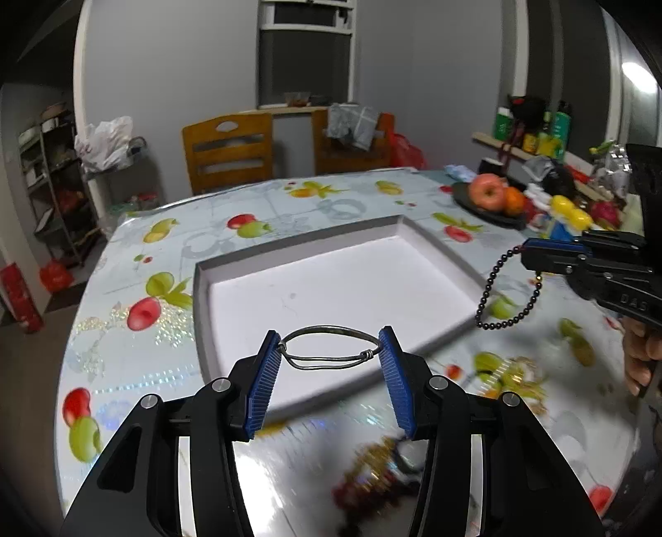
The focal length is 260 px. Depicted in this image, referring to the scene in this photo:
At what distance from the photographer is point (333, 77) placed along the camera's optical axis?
1.095 metres

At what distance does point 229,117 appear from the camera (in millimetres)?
905

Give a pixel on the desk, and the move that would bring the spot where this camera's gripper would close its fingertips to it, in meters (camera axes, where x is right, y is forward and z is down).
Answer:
(290, 207), offset (-0.076, 0.326, -0.157)

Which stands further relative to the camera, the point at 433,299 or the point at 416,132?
the point at 416,132

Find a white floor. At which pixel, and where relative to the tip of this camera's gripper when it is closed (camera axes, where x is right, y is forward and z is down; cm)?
(331, 289), offset (0.0, 15.7, -1.6)

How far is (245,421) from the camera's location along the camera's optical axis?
6.5 cm

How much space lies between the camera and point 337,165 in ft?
3.853

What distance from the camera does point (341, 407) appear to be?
185 mm

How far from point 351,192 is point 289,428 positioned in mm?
466

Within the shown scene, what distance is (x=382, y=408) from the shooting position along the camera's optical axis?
184mm

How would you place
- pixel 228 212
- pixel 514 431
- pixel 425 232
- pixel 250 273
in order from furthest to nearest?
pixel 228 212 → pixel 425 232 → pixel 250 273 → pixel 514 431

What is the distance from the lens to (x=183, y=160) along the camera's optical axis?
1.008 metres

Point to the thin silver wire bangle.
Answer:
(329, 346)

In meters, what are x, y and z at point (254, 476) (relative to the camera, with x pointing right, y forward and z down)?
(-0.055, 0.134, 0.147)

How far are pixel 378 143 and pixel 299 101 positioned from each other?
45.2cm

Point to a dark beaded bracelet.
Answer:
[503,298]

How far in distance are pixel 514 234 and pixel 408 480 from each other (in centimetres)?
49.4

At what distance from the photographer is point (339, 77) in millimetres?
1106

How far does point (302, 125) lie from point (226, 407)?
134.0cm

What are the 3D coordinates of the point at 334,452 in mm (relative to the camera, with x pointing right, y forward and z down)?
(2, 155, 132)

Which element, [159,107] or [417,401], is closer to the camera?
[417,401]
